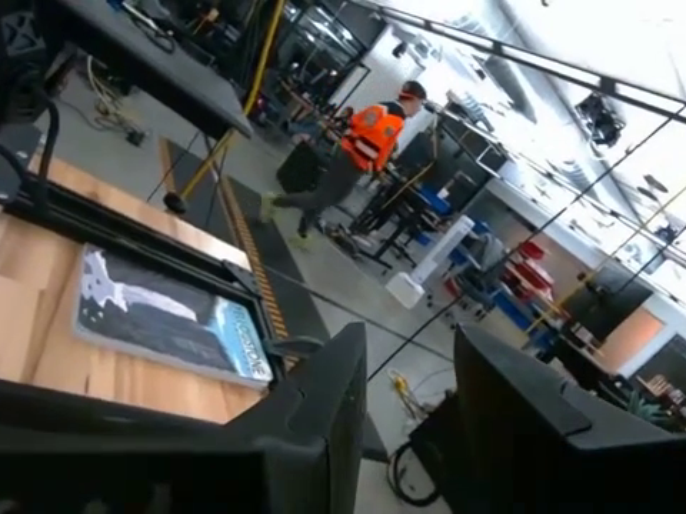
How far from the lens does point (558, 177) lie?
460.4cm

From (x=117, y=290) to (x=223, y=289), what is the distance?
0.495 feet

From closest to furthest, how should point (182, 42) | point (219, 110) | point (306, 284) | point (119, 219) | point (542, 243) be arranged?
point (119, 219) < point (219, 110) < point (182, 42) < point (306, 284) < point (542, 243)

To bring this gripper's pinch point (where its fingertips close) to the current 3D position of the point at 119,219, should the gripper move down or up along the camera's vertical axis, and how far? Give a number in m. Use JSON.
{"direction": "up", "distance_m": 0.066}

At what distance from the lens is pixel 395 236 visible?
474.2cm

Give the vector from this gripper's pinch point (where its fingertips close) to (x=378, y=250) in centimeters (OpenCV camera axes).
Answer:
(35.2, -8.4, 464.4)

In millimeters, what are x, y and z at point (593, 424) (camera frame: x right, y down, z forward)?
(33, 22, 58)

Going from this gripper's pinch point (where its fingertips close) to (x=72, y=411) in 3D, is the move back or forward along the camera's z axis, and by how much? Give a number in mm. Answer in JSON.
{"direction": "forward", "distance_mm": 233}

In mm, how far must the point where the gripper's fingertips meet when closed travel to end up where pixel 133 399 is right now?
369

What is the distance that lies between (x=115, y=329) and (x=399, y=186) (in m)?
4.30

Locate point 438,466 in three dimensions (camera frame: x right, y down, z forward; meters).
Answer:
(0.465, 1.017, 2.204)

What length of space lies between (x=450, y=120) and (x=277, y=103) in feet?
5.91

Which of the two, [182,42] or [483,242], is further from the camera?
[483,242]

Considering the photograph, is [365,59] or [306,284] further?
[365,59]

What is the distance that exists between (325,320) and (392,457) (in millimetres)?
1010

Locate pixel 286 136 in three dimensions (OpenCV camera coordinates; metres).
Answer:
(-0.584, -1.273, 4.929)

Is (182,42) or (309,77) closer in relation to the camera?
(182,42)

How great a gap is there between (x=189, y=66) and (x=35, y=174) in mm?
605

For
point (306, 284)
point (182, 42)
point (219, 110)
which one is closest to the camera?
point (219, 110)

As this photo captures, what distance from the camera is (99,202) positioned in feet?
2.01

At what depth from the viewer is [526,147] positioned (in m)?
4.69

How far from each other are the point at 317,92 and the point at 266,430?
5.04 metres

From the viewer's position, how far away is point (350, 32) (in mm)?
4670

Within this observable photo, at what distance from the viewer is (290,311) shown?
108.39 inches

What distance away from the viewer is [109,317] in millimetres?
454

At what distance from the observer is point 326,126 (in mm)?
4824

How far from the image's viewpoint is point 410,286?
14.516ft
